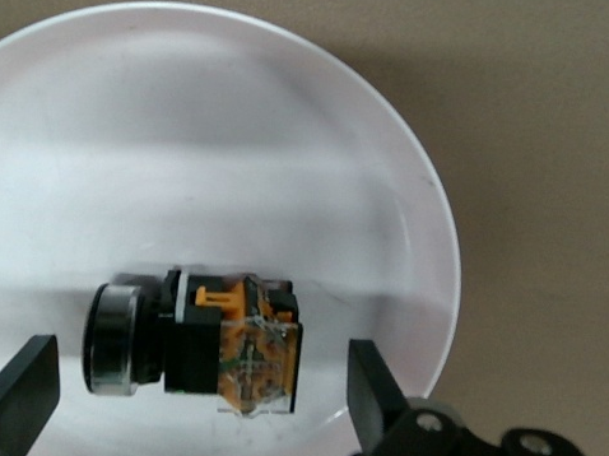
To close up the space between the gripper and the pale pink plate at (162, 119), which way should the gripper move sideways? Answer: left
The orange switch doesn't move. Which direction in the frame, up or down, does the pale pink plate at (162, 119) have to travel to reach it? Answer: down
